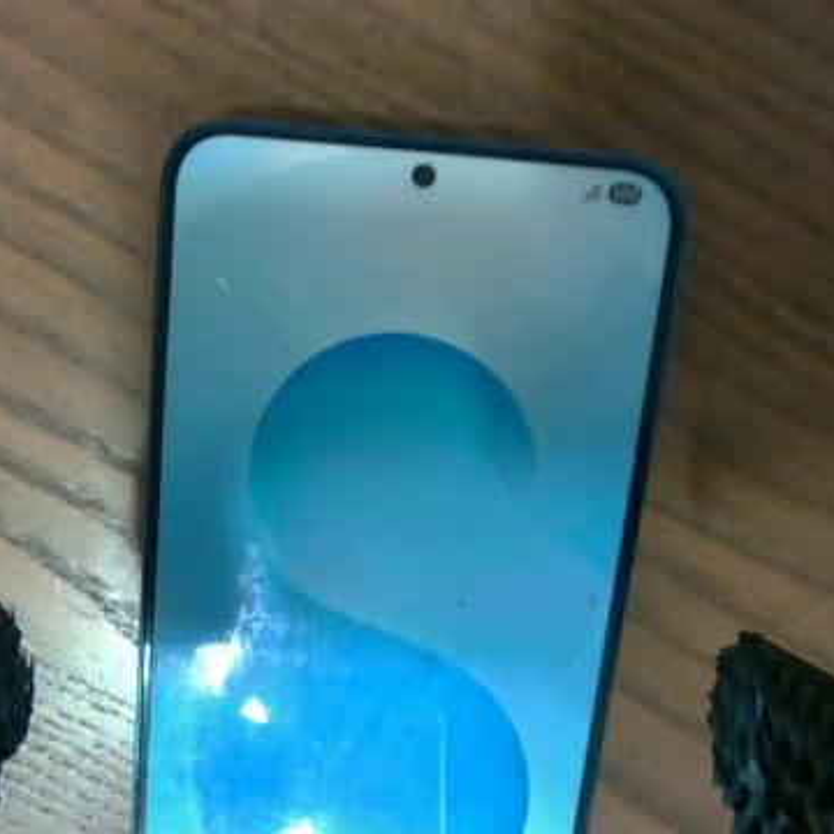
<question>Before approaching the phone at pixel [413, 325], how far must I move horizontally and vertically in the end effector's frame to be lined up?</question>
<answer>right by 0.7 cm, up by 3.6 cm</answer>
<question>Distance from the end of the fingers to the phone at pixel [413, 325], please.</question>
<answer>5.0 cm</answer>
